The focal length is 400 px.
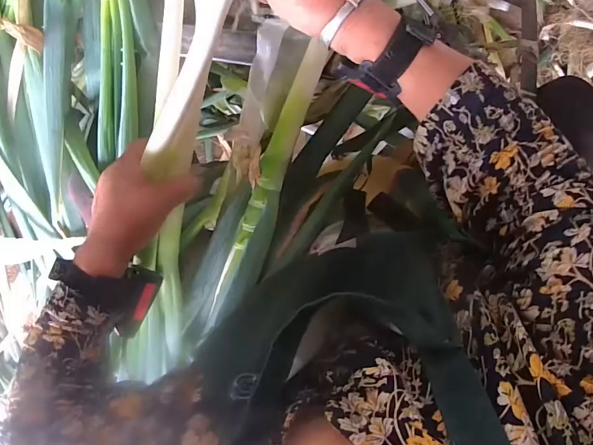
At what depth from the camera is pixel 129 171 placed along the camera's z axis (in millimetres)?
342

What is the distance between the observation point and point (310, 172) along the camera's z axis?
467 millimetres

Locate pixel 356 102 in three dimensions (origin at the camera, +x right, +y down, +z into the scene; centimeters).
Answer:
(7.4, -13.7, 45.1)

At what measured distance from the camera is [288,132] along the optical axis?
41.2cm

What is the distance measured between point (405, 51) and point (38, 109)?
0.426m

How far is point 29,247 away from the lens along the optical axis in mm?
528

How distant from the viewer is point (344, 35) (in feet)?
0.849

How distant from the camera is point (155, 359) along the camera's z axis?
41.5cm

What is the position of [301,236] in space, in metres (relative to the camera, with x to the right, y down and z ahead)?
(0.006, 0.015, 0.434)

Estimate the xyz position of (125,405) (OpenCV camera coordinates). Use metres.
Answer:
(-0.127, 0.147, 0.270)

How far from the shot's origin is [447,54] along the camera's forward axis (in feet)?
0.817

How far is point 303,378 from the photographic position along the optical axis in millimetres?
259

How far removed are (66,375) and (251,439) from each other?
18.3 centimetres

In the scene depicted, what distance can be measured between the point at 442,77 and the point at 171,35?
0.259 m

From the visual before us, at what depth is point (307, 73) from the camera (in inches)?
15.91
